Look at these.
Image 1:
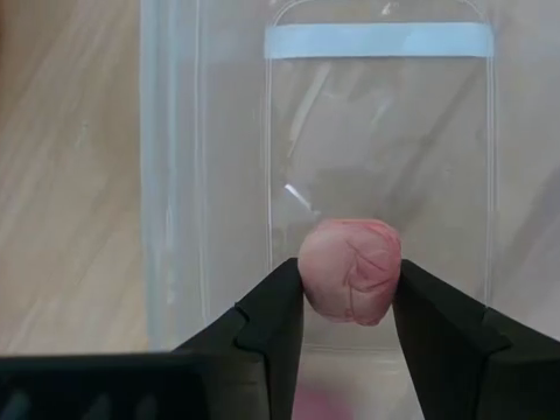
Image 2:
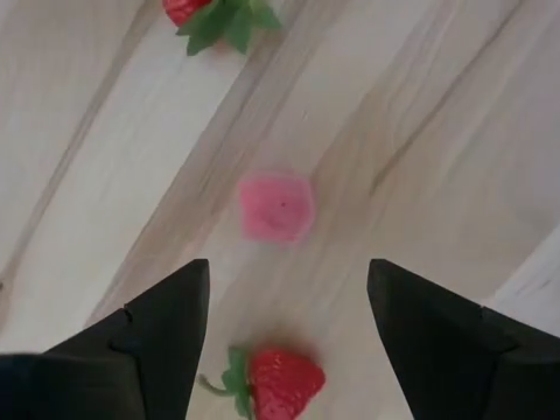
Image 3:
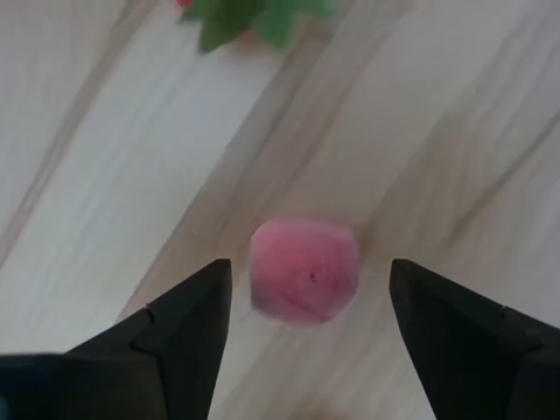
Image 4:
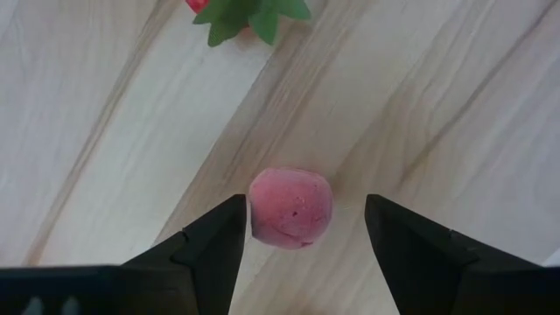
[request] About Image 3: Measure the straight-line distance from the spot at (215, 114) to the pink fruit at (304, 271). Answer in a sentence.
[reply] The actual distance between the spot at (215, 114) and the pink fruit at (304, 271) is close to 52 millimeters.
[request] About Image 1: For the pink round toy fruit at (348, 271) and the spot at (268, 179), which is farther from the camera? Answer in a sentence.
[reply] Measured from the camera, the farther of the pink round toy fruit at (348, 271) and the spot at (268, 179) is the spot at (268, 179).
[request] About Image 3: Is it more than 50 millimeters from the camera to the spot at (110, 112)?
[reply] yes
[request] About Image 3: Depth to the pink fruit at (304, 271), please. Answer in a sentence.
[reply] The distance between the lens and the pink fruit at (304, 271) is 103 millimeters.
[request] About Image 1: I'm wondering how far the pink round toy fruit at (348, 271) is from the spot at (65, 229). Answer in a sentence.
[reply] The distance from the spot at (65, 229) to the pink round toy fruit at (348, 271) is 117 millimeters.
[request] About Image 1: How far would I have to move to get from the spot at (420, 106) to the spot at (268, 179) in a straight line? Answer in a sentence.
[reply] Going straight from the spot at (420, 106) to the spot at (268, 179) covers 61 millimeters.
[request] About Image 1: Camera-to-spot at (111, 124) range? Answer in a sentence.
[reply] The picture puts the spot at (111, 124) at a depth of 150 millimeters.
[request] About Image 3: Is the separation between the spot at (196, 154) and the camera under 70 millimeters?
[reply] no
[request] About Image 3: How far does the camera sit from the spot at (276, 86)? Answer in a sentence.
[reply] In camera coordinates, the spot at (276, 86) has a depth of 108 millimeters.
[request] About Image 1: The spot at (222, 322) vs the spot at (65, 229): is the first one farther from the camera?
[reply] no
